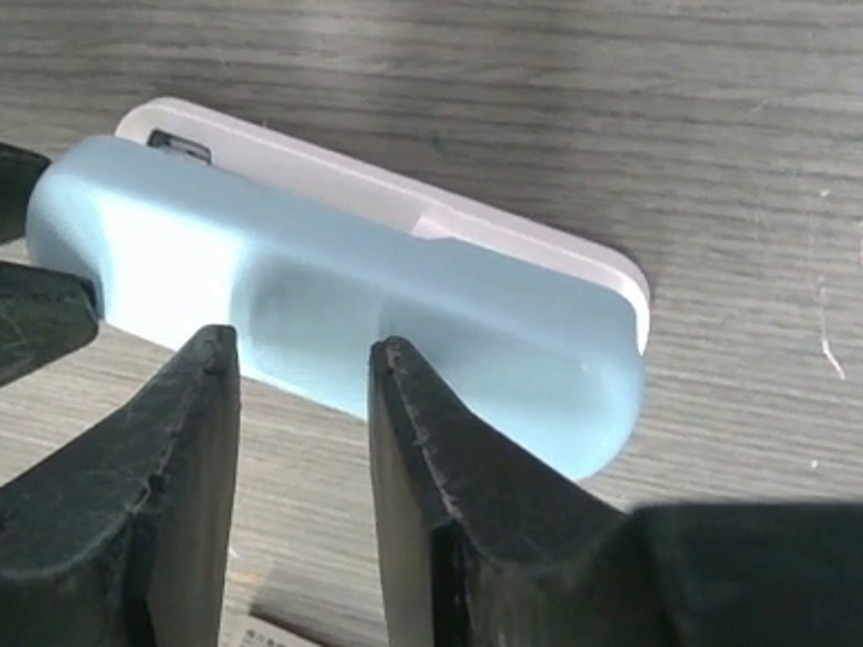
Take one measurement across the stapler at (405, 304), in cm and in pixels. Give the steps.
Physical size ≈ 9.9 cm
Edge pixels: (43, 178), (641, 387)
Size in pixels = √((641 − 43)² + (387 − 178)²) = 633 px
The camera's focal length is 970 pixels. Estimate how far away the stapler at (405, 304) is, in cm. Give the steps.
Distance from the camera = focal length × physical size ÷ size in pixels = 970 × 9.9 ÷ 633 = 15.2 cm
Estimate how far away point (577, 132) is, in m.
0.165
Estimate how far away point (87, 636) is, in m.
0.055
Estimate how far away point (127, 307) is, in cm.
16.0
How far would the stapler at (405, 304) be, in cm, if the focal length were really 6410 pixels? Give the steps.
Distance from the camera = focal length × physical size ÷ size in pixels = 6410 × 9.9 ÷ 633 = 100.3 cm
